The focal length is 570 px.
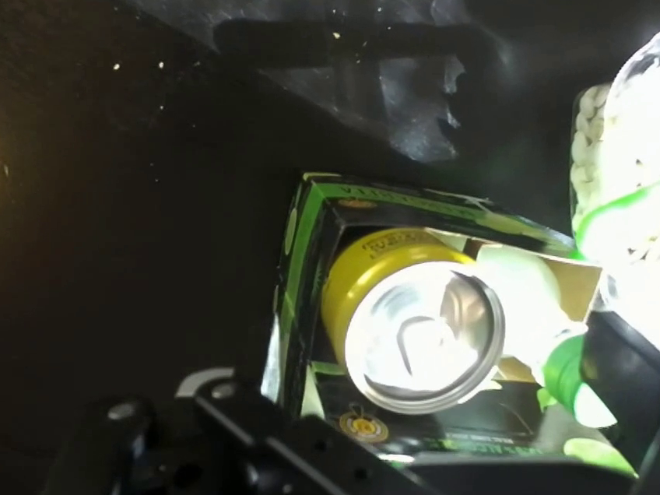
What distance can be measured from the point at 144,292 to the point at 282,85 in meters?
0.136

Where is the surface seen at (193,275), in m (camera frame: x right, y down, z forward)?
(-0.077, 0.016, 0.319)

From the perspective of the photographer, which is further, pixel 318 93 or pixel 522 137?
pixel 522 137

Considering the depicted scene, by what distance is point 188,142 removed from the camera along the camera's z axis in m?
0.295

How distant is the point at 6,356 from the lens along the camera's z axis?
12.39 inches

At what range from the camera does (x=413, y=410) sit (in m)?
0.189

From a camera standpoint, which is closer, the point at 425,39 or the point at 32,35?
the point at 32,35

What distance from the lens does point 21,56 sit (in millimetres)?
269

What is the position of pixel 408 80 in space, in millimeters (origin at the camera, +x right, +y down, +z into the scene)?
(41, -88, 306)

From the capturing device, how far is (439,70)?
1.007 feet

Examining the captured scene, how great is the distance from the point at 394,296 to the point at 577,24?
222 mm

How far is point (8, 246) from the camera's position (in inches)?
11.64

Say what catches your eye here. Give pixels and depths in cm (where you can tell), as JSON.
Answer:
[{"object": "green utensil", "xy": [631, 205], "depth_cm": 25.9}, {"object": "black-and-green carton", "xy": [295, 275]}, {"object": "green-capped bottle", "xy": [563, 366], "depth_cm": 18.9}, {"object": "yellow can", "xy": [413, 324], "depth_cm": 18.0}]

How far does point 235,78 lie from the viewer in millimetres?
289

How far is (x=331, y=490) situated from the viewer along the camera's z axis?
0.263 ft

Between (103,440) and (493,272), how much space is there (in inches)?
6.09

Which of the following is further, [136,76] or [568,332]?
[136,76]

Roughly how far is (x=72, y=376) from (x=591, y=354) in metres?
0.281
